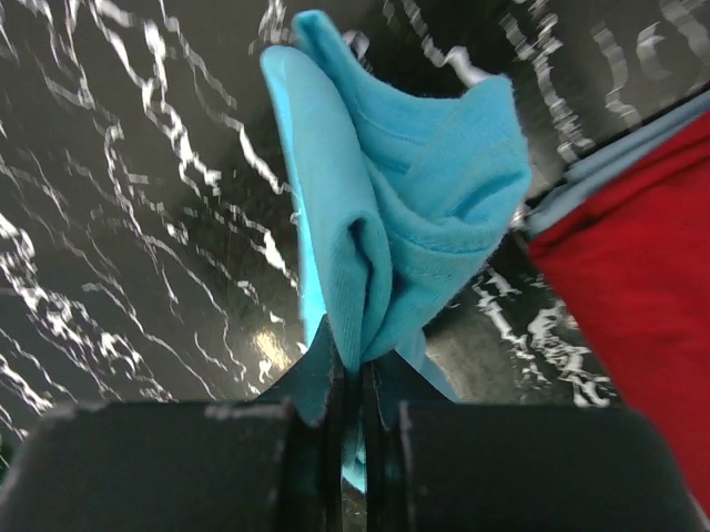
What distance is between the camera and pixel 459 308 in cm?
30.2

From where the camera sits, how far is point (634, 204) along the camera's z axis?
0.220m

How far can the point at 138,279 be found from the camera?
0.358 metres

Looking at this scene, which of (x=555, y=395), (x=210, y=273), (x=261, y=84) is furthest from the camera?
(x=210, y=273)

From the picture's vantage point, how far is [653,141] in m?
0.227

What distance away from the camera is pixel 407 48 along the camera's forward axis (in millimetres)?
257

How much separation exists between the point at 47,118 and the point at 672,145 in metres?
0.416

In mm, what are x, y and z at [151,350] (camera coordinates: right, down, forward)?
(-182, 70, 379)

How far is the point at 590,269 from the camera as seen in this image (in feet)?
0.776

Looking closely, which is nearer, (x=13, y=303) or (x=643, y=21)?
(x=643, y=21)

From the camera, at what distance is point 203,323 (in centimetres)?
35.6

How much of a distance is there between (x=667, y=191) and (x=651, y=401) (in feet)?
0.405

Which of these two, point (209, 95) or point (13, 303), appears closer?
point (209, 95)

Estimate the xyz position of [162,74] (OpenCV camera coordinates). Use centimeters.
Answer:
(-13.6, -13.5, 29.7)

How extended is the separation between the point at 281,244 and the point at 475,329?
0.151 m

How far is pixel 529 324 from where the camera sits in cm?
29.4

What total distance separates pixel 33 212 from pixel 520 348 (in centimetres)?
40.3

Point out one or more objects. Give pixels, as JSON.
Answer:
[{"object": "turquoise t-shirt", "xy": [433, 188]}]
